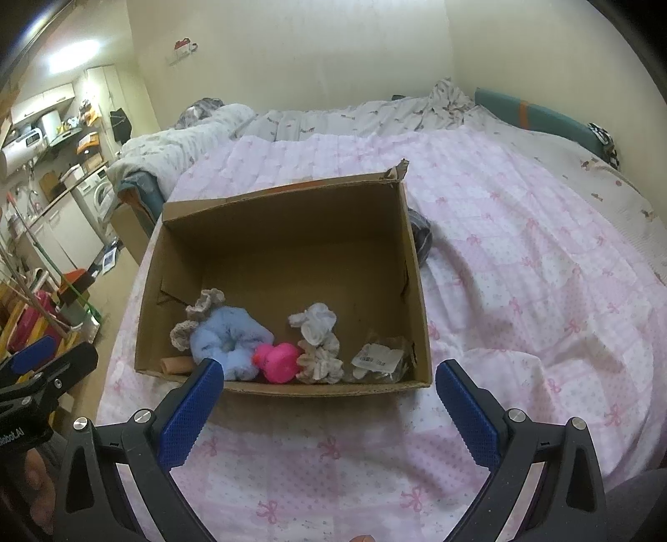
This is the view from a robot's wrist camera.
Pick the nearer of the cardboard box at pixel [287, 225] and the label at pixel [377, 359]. label
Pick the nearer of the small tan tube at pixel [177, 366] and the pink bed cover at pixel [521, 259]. small tan tube
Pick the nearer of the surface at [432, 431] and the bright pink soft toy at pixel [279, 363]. surface at [432, 431]
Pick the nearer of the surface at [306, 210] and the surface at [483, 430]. surface at [483, 430]
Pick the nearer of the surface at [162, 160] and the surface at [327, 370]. surface at [327, 370]
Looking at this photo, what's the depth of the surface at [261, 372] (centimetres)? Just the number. 25.5
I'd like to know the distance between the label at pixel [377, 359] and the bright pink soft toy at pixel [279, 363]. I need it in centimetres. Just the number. 9.6
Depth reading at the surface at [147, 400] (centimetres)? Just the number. 25.3
